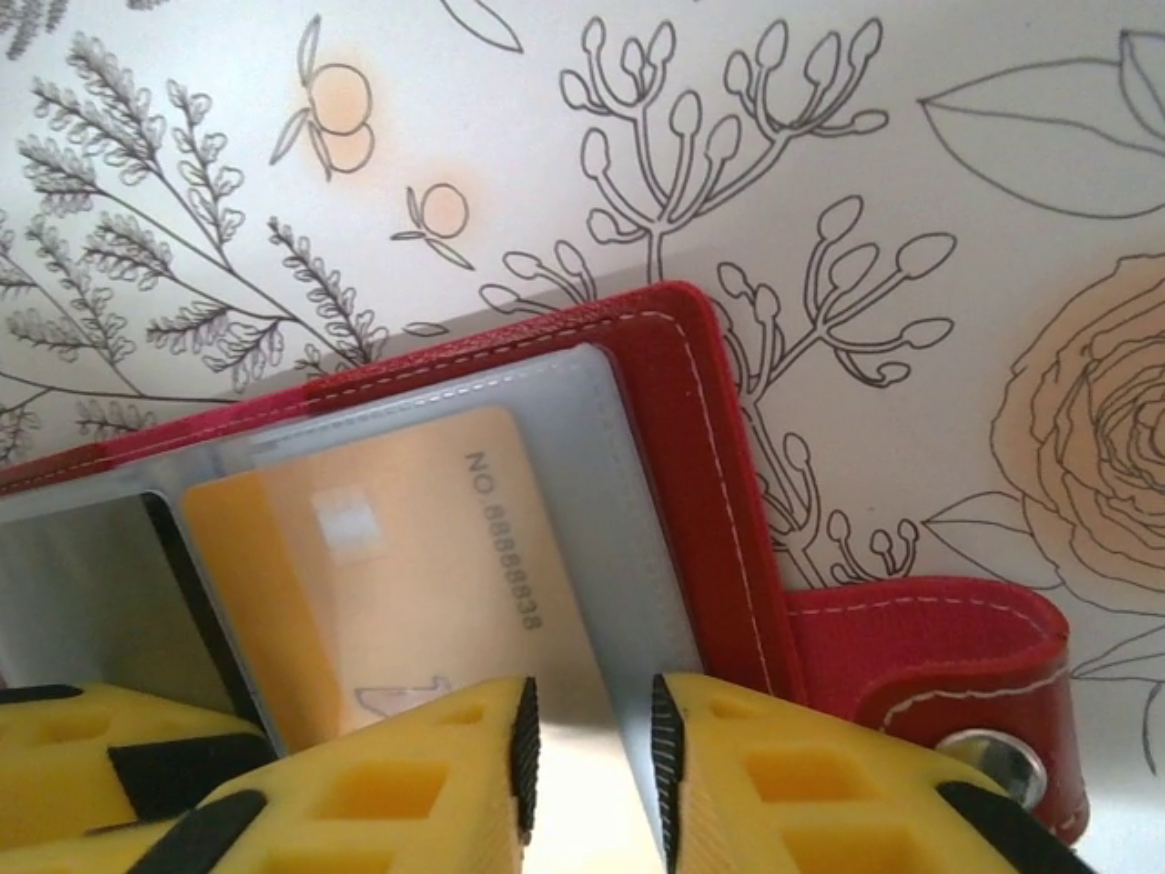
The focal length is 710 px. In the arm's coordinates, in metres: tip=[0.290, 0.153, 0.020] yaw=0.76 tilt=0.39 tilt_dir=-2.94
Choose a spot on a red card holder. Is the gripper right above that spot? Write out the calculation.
Red card holder: pixel (923, 660)
Where the gripper would land: (599, 703)
Error right in the image ≈ 0.039 m
Error up in the image ≈ 0.009 m
Image right, in the arm's axes = (cos(yaw), sin(yaw)) = (cos(0.76), sin(0.76)) = (0.725, 0.689)
Image up, in the arm's axes = (-sin(yaw), cos(yaw)) = (-0.689, 0.725)
Move = error right × image right + error up × image up = 0.039 × (0.725, 0.689) + 0.009 × (-0.689, 0.725) = (0.022, 0.033) m
Target = tip + move = (0.290, 0.153) + (0.022, 0.033) = (0.312, 0.186) m
Length of the move = √(0.022² + 0.033²) = 0.040 m
Lined up (within 0.02 m)? 0.040 ≥ 0.02, so no
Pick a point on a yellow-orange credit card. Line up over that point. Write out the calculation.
Yellow-orange credit card: pixel (386, 569)
Where the gripper would land: (599, 703)
Error right in the image ≈ -0.029 m
Error up in the image ≈ 0.017 m
Image right, in the arm's axes = (cos(yaw), sin(yaw)) = (cos(0.76), sin(0.76)) = (0.725, 0.689)
Image up, in the arm's axes = (-sin(yaw), cos(yaw)) = (-0.689, 0.725)
Move = error right × image right + error up × image up = -0.029 × (0.725, 0.689) + 0.017 × (-0.689, 0.725) = (-0.033, -0.008) m
Target = tip + move = (0.290, 0.153) + (-0.033, -0.008) = (0.257, 0.145) m
Length of the move = √((-0.033)² + (-0.008)²) = 0.034 m
Lined up already (within 0.02 m)? 0.034 ≥ 0.02, so no
